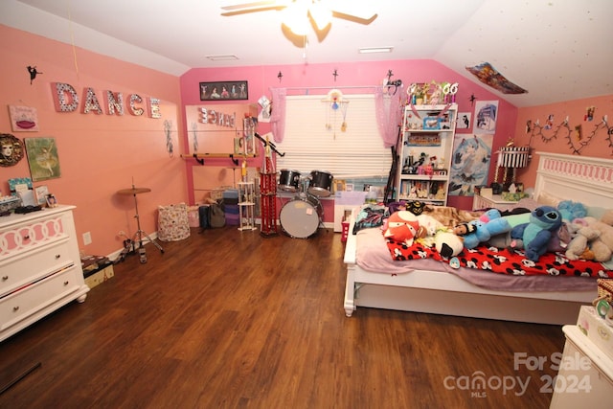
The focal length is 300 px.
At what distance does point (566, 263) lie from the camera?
2105 millimetres

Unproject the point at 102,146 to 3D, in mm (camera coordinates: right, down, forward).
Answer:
(-2255, -647, 3270)

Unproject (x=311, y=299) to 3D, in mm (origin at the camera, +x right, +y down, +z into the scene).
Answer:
(48, 859, 2674)

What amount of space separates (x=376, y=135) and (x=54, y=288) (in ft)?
13.0

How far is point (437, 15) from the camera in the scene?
2500 mm

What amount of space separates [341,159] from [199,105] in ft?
7.72

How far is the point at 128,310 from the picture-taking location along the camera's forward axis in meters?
2.48

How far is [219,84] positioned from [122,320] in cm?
348

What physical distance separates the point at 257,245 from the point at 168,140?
6.84ft

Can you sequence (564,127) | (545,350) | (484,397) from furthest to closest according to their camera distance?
(564,127) → (545,350) → (484,397)

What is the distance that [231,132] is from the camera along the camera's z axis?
4.58 metres

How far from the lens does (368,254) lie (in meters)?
2.35

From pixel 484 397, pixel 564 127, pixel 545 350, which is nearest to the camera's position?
pixel 484 397

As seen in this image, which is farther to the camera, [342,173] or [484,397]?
[342,173]

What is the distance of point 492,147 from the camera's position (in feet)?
13.3

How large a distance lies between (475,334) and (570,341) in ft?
3.72

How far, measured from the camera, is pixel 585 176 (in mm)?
2617

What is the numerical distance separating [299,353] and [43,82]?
10.5 feet

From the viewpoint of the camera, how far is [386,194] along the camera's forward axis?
425cm

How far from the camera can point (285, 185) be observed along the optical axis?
13.6 ft

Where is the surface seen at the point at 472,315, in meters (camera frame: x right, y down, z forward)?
(1.35, 0.91, 2.41)

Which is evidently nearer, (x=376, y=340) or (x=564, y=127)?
(x=376, y=340)

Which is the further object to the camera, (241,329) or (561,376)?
(241,329)
